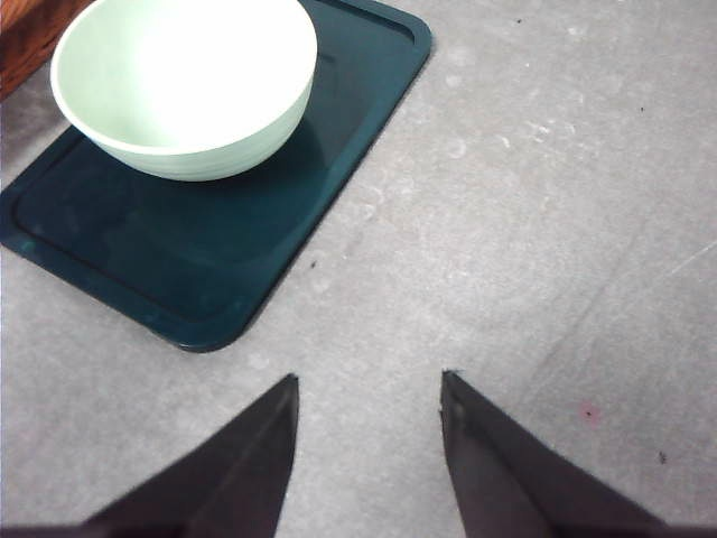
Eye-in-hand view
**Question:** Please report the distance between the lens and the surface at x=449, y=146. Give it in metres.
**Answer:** About 0.315 m from the camera.

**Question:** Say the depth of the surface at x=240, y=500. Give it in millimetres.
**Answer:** 81 mm, roughly.

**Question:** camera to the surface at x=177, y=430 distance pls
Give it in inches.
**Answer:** It's about 9.4 in away.

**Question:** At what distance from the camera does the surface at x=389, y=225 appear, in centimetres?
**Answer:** Around 29.0 cm.

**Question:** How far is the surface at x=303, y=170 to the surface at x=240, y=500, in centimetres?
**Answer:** Looks like 23.9 cm.

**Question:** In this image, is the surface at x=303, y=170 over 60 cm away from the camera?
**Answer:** no

